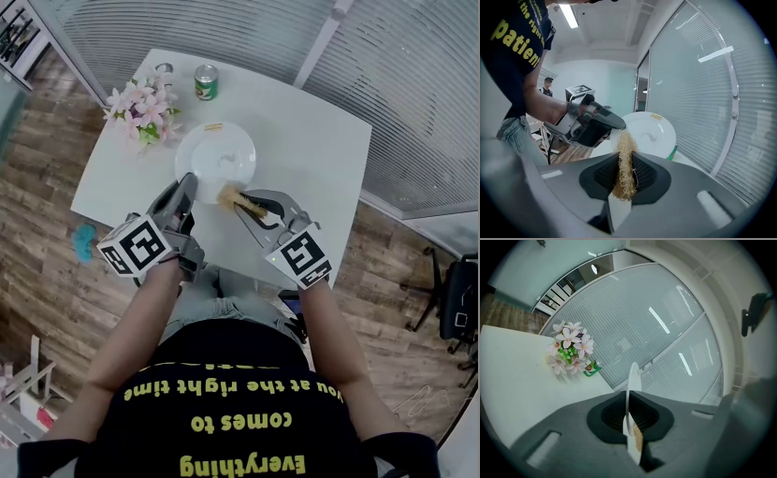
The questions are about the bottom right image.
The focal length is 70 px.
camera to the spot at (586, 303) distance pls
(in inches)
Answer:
The spot at (586, 303) sits about 21.3 in away.
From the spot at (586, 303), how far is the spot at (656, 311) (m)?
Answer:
0.710 m
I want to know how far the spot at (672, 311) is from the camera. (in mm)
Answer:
That's 597 mm.
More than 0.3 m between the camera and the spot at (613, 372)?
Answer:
yes
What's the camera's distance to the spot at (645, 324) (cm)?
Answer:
Depth: 59.1 cm.
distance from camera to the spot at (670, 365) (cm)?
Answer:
Depth: 62.2 cm.
